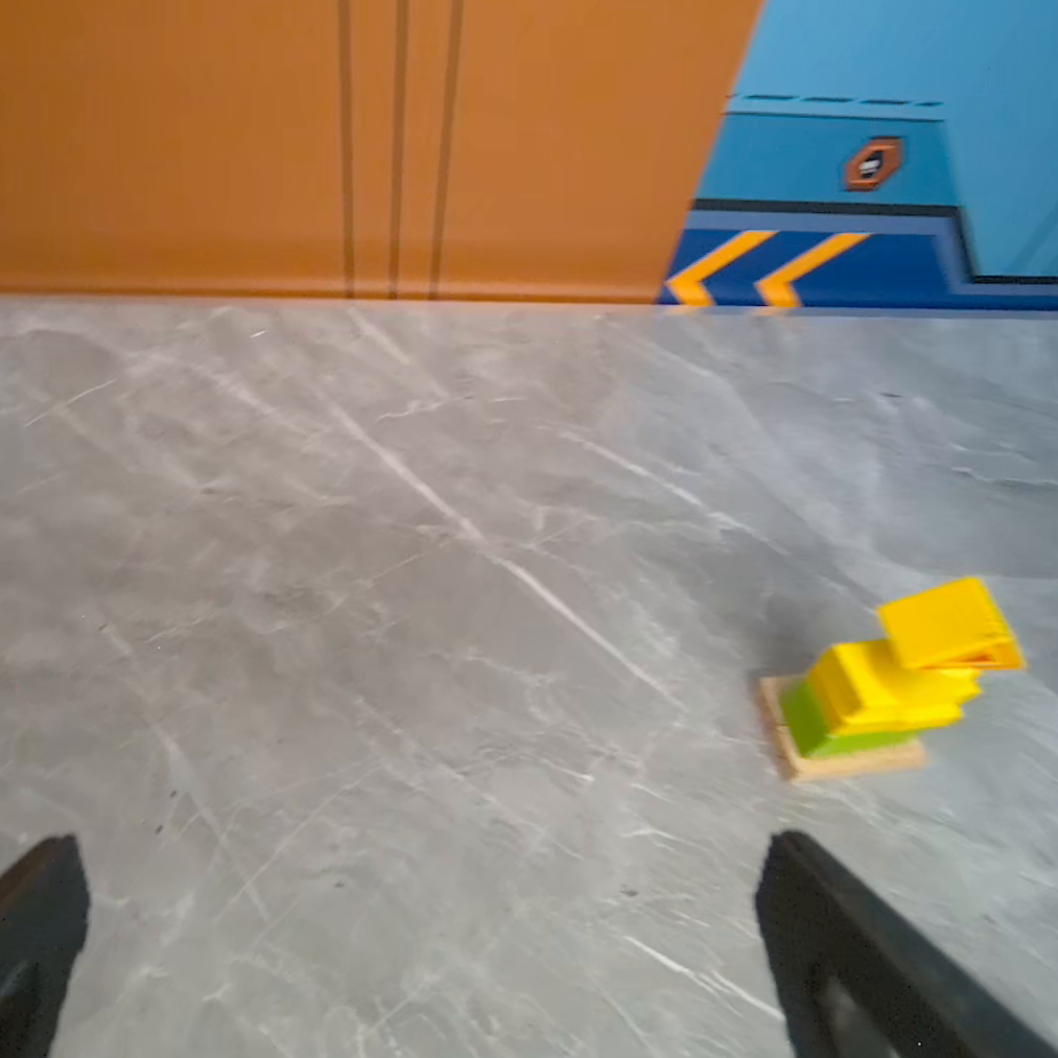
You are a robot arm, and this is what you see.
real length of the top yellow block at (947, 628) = 4.7 cm
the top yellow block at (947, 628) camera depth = 30.5 cm
